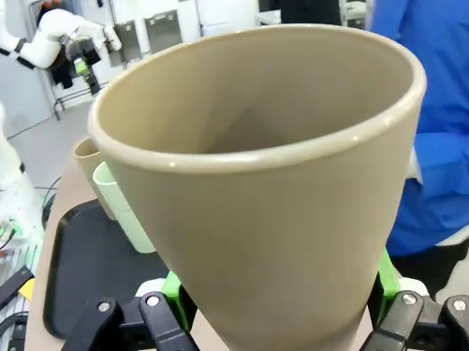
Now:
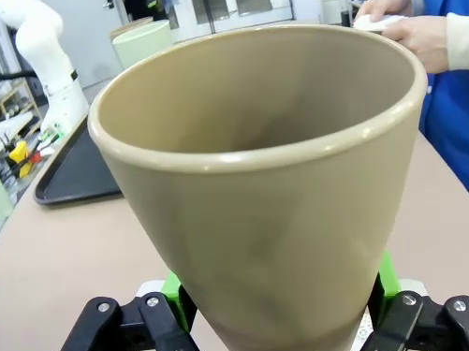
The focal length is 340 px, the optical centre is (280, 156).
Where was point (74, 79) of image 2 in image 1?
[22, 172]
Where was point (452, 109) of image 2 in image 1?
hidden
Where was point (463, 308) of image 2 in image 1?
on the gripper
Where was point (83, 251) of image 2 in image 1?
out of view
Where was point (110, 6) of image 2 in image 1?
hidden
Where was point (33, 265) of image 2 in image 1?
out of view
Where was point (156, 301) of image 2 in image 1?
on the gripper
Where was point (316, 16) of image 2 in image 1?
hidden
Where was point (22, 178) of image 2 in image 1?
out of view
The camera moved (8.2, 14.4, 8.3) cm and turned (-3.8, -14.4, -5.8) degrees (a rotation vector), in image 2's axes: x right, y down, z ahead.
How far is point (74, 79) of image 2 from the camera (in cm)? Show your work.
Match in image 1: (22, 172)
Lens distortion: too large to triangulate
Depth ≈ 83.6 cm
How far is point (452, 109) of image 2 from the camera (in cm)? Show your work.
Match in image 1: hidden, so can't triangulate
Depth ≈ 49.0 cm
